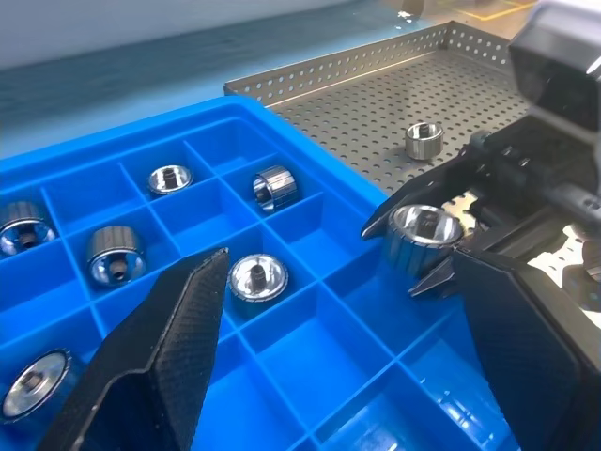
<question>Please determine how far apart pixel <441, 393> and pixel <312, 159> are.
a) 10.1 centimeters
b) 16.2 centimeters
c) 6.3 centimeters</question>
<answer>b) 16.2 centimeters</answer>
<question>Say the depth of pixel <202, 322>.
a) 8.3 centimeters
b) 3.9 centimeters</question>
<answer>a) 8.3 centimeters</answer>
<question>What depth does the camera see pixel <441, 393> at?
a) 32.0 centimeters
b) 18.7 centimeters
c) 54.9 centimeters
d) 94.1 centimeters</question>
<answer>b) 18.7 centimeters</answer>
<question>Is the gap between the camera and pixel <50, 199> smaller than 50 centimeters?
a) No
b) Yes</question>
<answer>b) Yes</answer>
